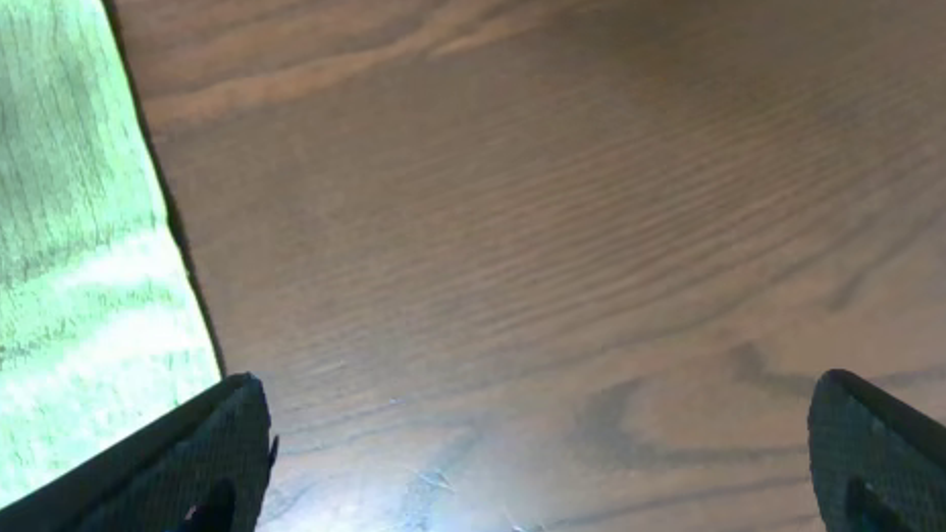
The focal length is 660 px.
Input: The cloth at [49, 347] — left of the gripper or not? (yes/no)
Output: Yes
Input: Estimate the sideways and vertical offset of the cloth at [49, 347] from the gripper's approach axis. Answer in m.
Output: 0.231 left and 0.132 down
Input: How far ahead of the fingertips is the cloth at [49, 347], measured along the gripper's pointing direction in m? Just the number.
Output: 0.179
